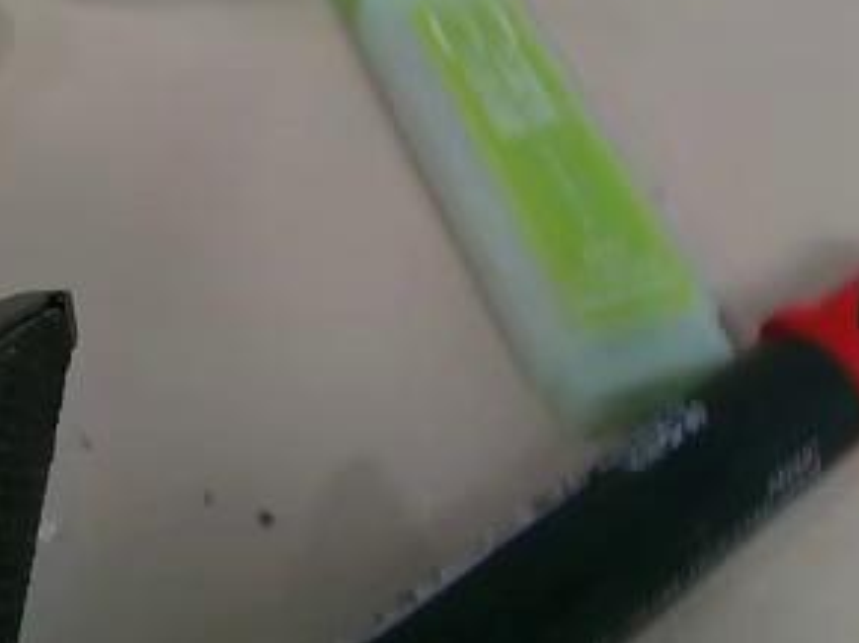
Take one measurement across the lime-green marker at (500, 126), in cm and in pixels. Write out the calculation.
Physical size ≈ 2.7 cm
Opposite edges: (420, 174), (570, 85)
Apparent size = √((570 - 420)² + (174 - 85)²) = 174 px
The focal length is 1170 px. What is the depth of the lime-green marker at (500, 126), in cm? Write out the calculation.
Distance = focal length · physical size / apparent size = 1170 · 2.7 / 174 = 18.2 cm
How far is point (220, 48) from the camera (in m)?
0.198
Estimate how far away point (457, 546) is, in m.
0.148
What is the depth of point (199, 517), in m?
0.145
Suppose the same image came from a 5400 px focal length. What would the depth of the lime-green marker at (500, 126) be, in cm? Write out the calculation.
Distance = focal length · physical size / apparent size = 5400 · 2.7 / 174 = 83.8 cm
